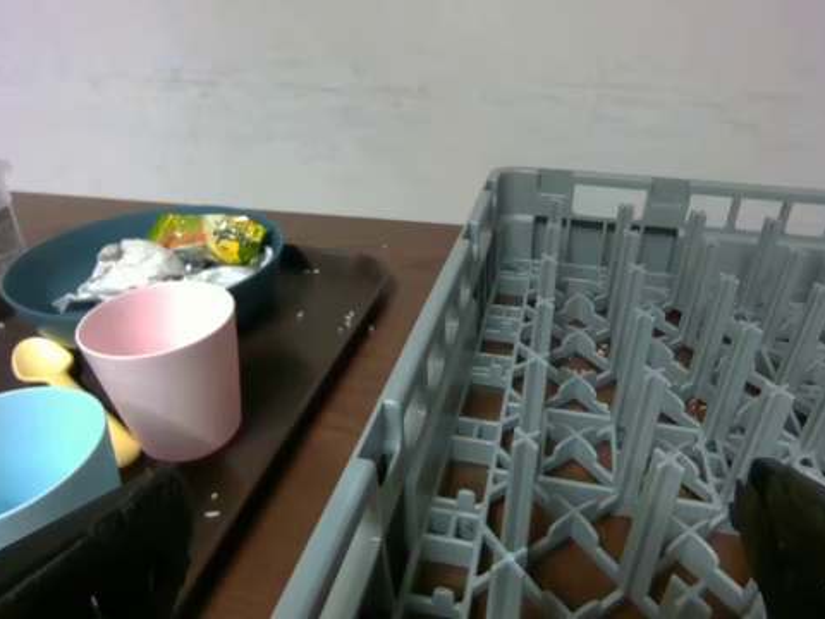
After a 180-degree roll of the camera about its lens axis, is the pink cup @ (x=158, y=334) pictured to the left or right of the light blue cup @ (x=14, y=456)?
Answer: left
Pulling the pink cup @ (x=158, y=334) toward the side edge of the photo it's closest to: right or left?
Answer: left
